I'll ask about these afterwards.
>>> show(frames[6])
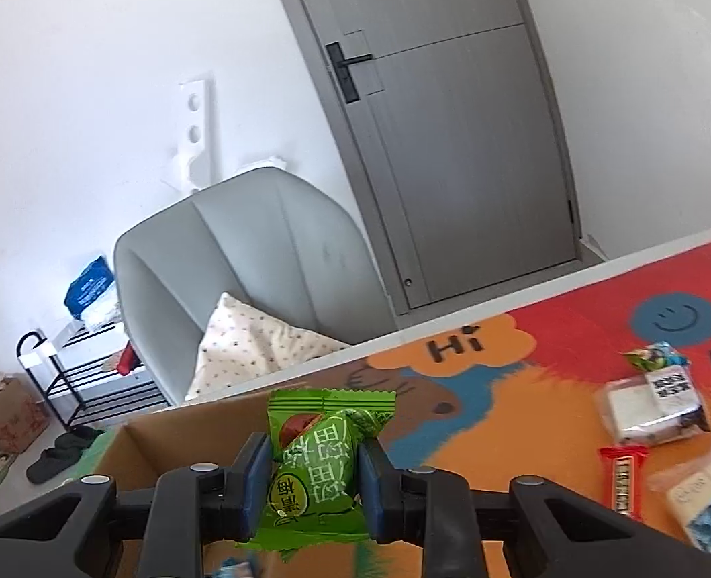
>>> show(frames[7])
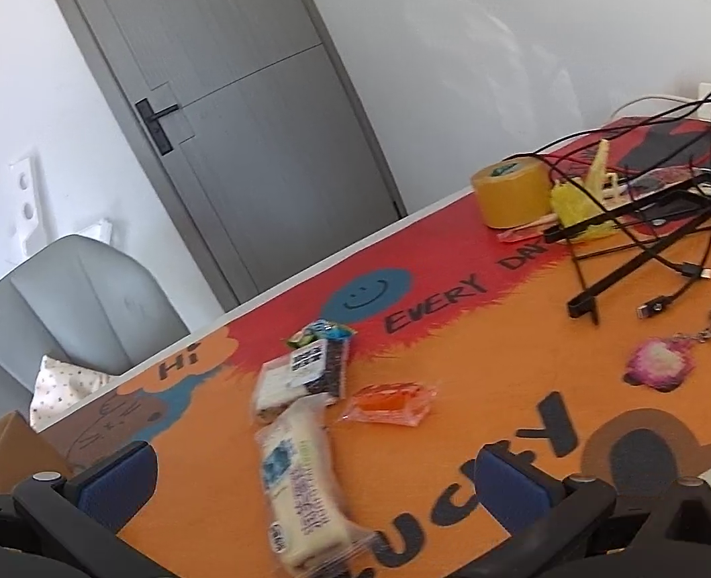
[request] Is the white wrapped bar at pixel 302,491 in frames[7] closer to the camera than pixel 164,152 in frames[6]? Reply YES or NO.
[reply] YES
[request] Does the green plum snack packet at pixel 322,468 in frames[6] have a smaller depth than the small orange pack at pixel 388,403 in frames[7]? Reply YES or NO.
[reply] YES
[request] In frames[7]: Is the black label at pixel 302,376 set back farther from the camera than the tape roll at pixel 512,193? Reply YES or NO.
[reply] NO
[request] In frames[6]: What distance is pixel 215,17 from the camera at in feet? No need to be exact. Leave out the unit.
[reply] 5
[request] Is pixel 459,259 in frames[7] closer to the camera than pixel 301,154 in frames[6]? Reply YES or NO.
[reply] YES
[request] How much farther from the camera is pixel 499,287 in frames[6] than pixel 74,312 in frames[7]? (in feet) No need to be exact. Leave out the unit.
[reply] 4
